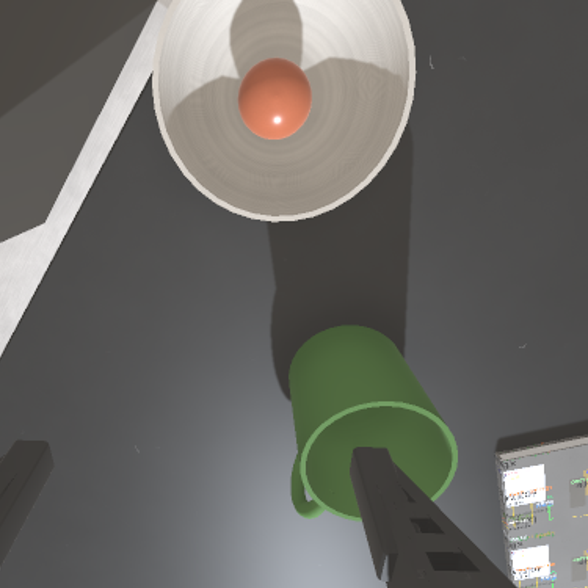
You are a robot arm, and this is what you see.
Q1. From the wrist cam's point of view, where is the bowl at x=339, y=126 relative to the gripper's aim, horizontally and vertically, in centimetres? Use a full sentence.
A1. For a straight-on approach to the bowl, shift the end effector 6.3 centimetres to the right and 6.2 centimetres up.

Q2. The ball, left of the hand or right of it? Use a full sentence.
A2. In the photo, the ball is found to the right of the gripper.

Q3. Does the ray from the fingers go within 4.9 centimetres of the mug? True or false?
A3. false

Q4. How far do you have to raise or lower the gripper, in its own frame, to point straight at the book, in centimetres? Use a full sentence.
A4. In the end effector frame, the vertical misalignment between the approach axis and the book is 23.9 centimetres down.

